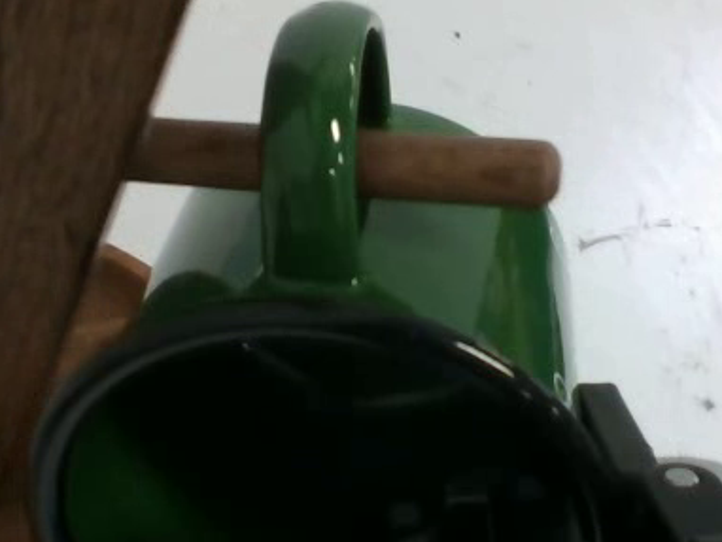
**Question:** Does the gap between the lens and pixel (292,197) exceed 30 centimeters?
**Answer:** no

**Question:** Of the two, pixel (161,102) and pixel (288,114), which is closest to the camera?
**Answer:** Pixel (288,114).

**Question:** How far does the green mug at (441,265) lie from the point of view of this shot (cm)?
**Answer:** About 16.1 centimeters.

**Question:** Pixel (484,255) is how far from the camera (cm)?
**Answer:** Roughly 17.1 centimeters from the viewpoint.

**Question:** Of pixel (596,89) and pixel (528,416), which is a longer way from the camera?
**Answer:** Pixel (596,89) lies farther out.

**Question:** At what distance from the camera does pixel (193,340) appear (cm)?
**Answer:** About 14.4 centimeters from the camera.

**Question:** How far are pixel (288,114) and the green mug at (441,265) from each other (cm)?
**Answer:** It's about 3.1 centimeters.

